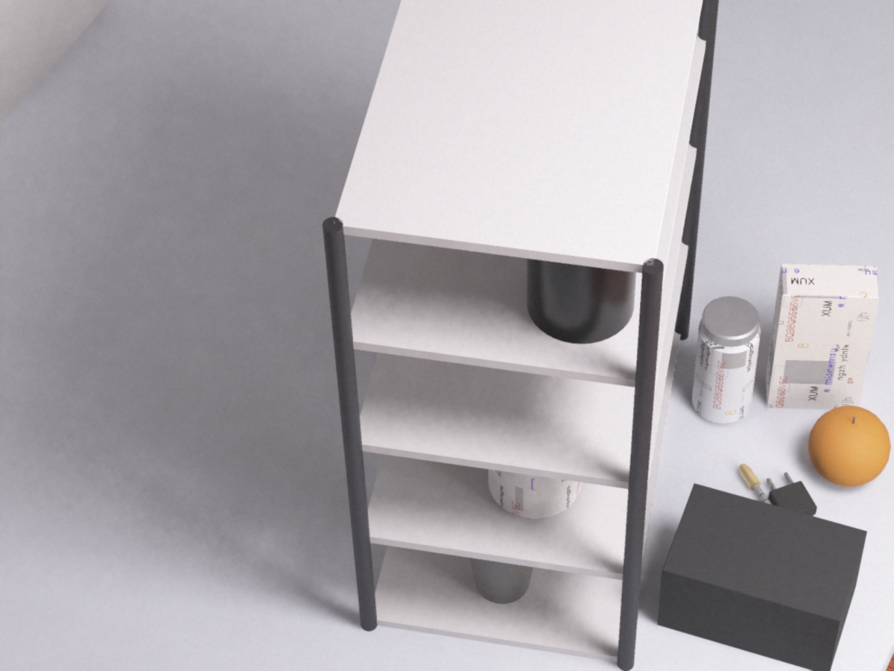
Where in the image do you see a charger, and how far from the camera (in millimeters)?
(792, 496), 2235 millimeters

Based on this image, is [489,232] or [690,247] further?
[690,247]

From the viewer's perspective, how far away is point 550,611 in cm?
216.4

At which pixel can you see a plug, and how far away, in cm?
(752, 482), 225.2 cm

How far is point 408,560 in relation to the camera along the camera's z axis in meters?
2.205

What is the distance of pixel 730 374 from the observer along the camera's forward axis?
88.42 inches

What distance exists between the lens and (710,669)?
213.0cm

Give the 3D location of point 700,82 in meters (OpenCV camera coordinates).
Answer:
(0.233, -0.232, 2.100)

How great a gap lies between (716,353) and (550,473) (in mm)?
358

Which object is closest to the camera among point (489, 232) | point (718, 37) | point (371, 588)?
point (489, 232)

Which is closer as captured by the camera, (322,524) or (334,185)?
(322,524)

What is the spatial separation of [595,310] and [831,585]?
0.431 metres

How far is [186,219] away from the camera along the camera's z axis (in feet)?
8.237

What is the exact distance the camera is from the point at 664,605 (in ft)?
6.998

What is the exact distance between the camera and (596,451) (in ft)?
6.366

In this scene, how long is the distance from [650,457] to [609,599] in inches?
6.16

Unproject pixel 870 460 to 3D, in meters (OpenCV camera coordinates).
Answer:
(0.409, 0.120, 2.211)

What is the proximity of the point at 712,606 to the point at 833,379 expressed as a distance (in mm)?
306

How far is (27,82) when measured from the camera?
263.3cm
